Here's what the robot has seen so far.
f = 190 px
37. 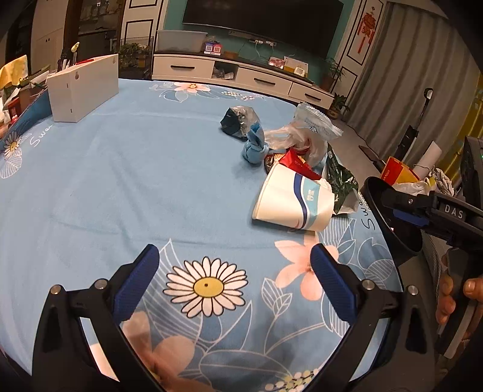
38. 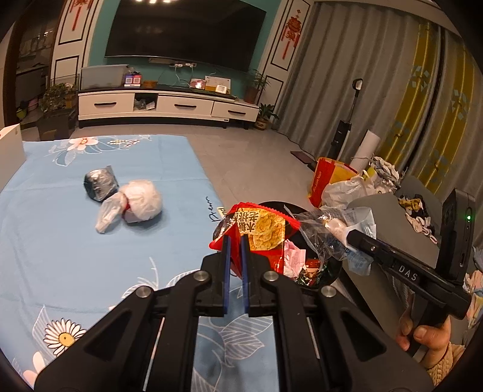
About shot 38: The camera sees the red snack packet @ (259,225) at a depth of 12.6 cm.
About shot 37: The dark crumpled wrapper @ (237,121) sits 29.6 cm from the camera.
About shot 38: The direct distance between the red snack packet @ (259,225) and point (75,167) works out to 45.2 cm.
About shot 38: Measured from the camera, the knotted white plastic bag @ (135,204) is 24.2 cm away.
